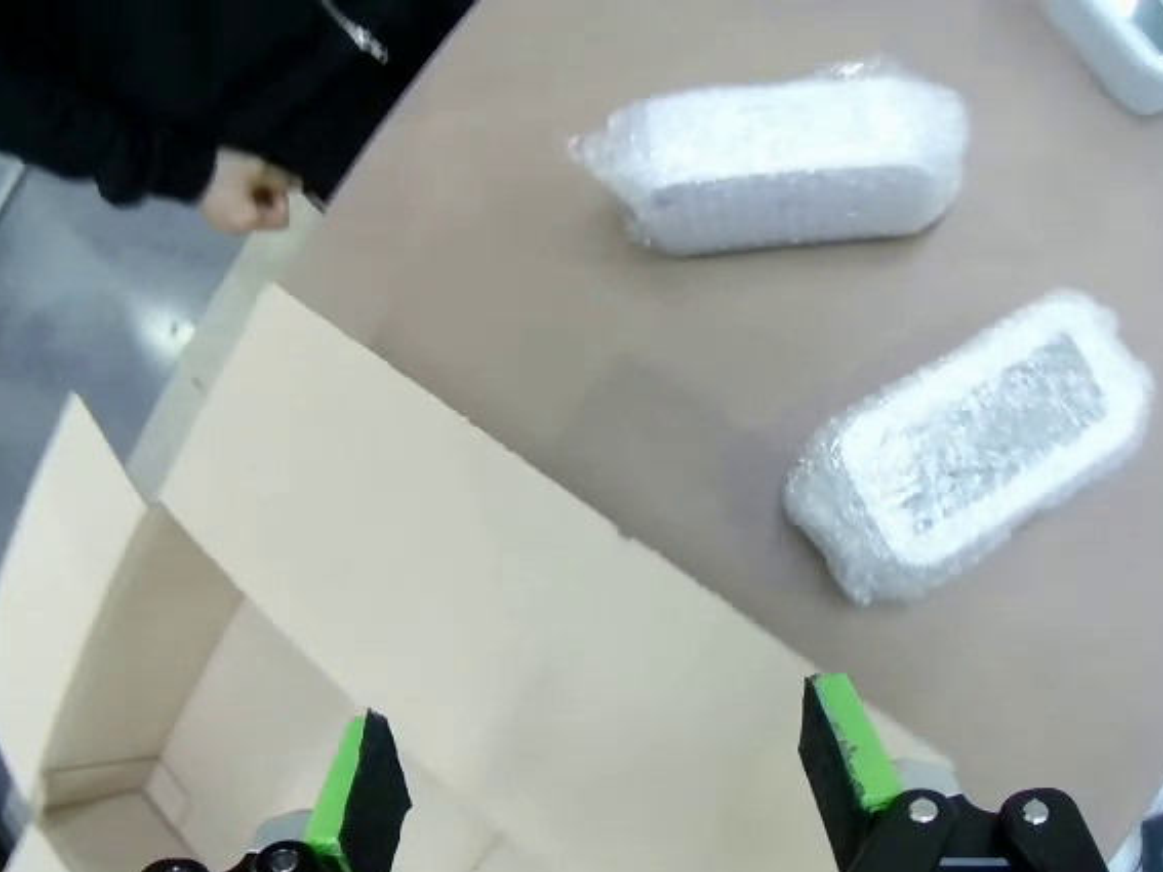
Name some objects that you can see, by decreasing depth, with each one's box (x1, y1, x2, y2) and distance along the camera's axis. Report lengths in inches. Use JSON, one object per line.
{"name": "bubble-wrapped package", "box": [786, 291, 1153, 603], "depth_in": 10.9}
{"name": "bubble-wrapped package", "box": [572, 68, 968, 256], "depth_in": 10.6}

